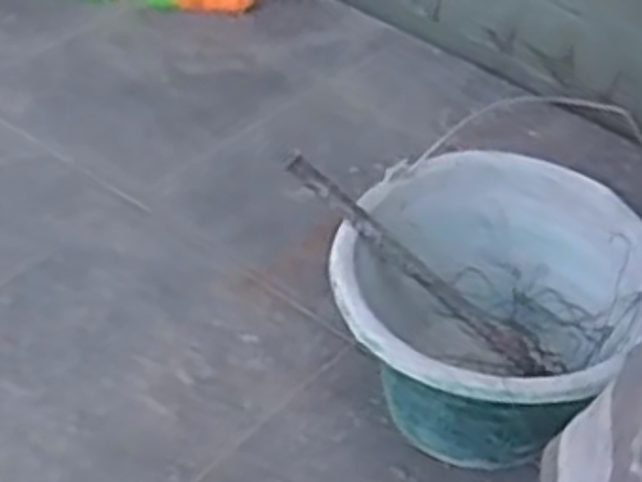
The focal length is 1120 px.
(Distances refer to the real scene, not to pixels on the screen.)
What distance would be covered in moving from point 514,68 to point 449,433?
0.550 m

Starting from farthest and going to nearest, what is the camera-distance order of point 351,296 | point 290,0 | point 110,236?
point 290,0 → point 110,236 → point 351,296

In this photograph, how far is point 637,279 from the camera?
891 mm

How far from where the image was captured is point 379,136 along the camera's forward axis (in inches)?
48.54

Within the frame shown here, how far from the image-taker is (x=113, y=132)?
48.44 inches

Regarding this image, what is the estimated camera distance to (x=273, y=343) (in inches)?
40.56

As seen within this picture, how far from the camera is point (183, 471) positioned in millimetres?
924

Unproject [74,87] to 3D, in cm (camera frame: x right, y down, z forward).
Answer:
(-26.6, -16.8, 127.9)

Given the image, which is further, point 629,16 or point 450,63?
point 450,63

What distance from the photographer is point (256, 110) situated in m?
1.254

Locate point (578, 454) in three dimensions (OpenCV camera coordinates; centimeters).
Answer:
(8.2, 6.8, 34.9)

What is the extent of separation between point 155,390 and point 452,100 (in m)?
0.501

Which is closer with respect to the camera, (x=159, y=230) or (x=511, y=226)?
(x=511, y=226)

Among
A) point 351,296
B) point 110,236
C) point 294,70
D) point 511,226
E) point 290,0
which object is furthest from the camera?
point 290,0

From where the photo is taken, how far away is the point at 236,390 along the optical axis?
38.97 inches

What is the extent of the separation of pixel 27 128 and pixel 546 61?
57.1 centimetres

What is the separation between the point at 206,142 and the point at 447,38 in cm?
32.9

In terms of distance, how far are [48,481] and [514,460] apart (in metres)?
0.371

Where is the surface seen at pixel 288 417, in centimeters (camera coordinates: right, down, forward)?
(-2.7, 15.1, 97.5)

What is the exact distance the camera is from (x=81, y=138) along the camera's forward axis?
1.219 meters

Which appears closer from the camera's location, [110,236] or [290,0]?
[110,236]

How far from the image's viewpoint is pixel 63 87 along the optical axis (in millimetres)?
1280

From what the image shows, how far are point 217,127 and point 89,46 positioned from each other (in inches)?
8.04
